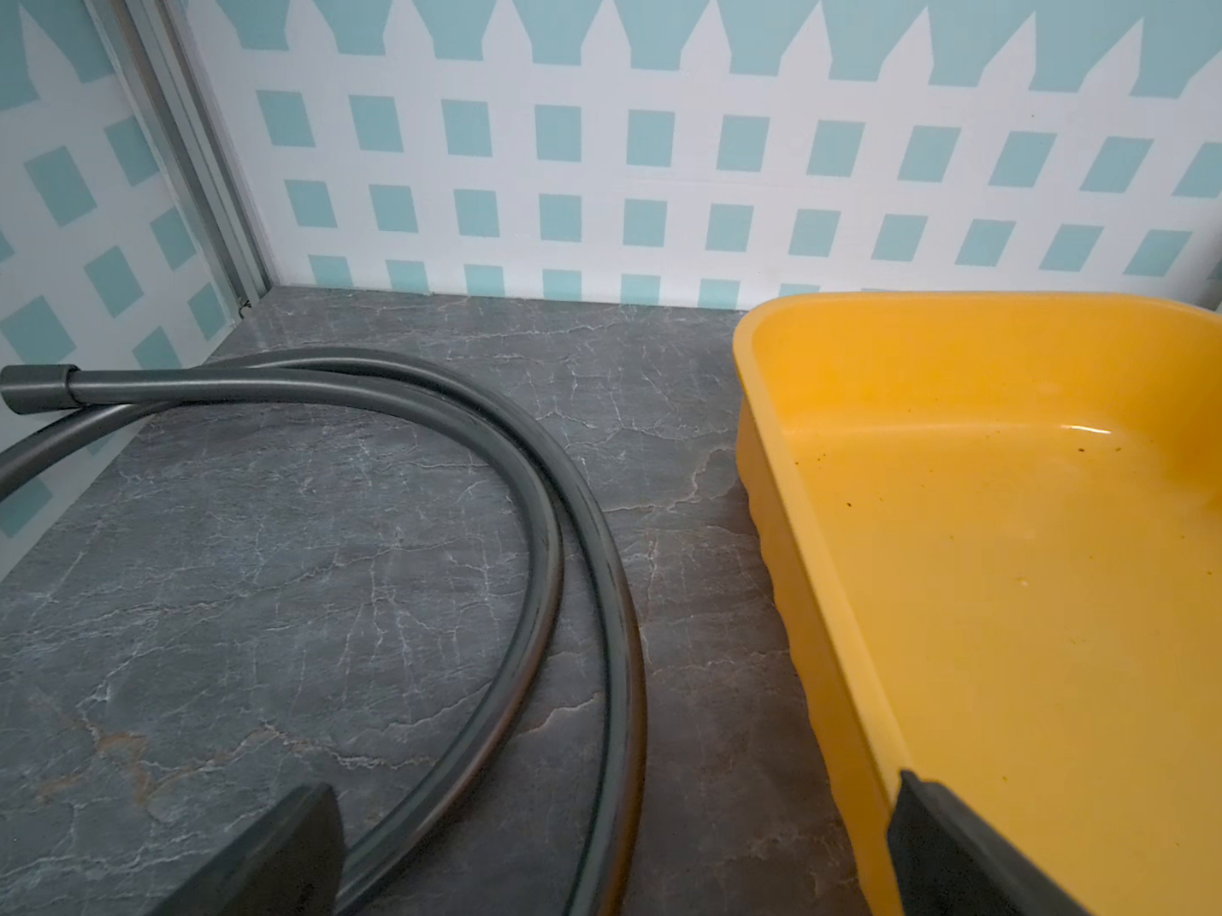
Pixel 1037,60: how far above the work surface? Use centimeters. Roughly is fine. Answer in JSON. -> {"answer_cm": 13}
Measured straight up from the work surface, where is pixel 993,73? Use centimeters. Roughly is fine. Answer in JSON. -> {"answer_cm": 13}
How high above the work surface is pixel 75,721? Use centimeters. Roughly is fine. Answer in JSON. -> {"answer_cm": 0}
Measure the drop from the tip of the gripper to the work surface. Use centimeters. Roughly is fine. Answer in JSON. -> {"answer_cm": 9}
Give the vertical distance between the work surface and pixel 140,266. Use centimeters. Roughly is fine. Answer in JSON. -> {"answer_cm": 3}
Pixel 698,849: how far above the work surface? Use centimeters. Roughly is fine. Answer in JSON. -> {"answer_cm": 0}
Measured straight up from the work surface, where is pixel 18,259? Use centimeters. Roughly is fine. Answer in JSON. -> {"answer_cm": 6}
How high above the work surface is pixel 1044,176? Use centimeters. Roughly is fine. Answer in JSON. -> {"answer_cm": 7}
